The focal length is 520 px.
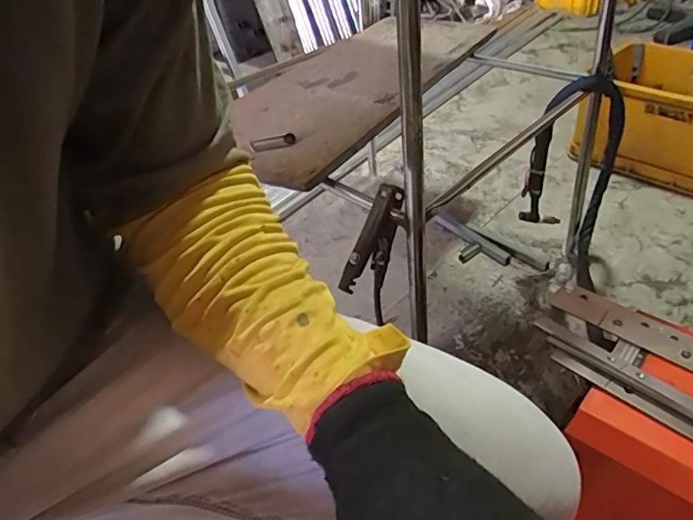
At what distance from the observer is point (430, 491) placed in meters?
0.21

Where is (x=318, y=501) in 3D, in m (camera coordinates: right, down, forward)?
(-0.016, 0.142, 0.309)

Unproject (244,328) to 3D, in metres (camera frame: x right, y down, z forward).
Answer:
(-0.057, 0.038, 0.294)

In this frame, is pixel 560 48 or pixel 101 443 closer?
pixel 101 443

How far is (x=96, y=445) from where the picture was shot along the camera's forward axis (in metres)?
0.32

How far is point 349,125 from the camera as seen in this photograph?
82.6 centimetres

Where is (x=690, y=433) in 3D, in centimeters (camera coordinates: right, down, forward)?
(31.4, 15.8, 46.1)

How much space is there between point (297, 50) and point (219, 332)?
2428 mm

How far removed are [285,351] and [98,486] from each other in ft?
0.48

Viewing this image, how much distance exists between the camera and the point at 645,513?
0.49 metres

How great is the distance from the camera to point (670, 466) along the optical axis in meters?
0.45

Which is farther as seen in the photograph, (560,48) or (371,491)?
(560,48)

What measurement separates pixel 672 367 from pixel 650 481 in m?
0.13

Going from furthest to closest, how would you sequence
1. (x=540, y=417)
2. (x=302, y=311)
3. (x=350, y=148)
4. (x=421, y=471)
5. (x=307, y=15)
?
(x=307, y=15) > (x=350, y=148) > (x=540, y=417) > (x=302, y=311) > (x=421, y=471)

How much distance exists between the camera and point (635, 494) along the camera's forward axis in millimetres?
485

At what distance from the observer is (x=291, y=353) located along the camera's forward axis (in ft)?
0.92

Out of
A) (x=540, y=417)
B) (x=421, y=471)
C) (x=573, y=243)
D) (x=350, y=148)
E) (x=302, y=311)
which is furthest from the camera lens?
(x=573, y=243)

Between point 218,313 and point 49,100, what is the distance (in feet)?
0.46

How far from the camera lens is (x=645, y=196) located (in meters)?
1.43

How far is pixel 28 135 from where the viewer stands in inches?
8.60

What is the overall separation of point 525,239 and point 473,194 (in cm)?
25.6

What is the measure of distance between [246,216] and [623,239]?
3.966 ft

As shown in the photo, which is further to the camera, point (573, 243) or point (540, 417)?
point (573, 243)
